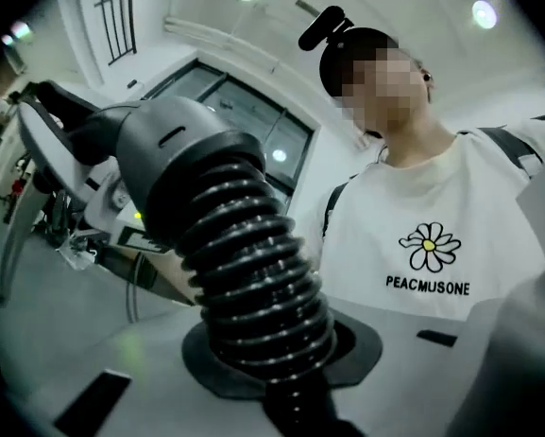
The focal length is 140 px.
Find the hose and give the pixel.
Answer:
(244, 266)

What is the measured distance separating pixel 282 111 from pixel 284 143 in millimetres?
933

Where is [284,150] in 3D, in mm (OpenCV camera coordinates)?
(272, -1561, 3123)

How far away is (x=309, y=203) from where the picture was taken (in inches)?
106.58

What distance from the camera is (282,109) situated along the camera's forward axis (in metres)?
3.134

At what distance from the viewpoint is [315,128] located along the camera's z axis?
3.358m

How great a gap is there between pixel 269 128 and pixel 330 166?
1.668 meters

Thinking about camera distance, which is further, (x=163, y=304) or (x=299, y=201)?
(x=299, y=201)

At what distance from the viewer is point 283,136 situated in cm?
315.0

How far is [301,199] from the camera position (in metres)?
2.647

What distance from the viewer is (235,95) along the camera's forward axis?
275.3 centimetres

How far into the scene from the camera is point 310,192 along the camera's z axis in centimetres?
274.9

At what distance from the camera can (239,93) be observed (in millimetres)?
2796

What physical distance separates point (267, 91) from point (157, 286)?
4537mm

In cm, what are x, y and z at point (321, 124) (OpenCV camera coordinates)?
(123.6, -243.6, 319.8)

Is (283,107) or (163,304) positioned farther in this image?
(283,107)

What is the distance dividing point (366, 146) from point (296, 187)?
271.1cm
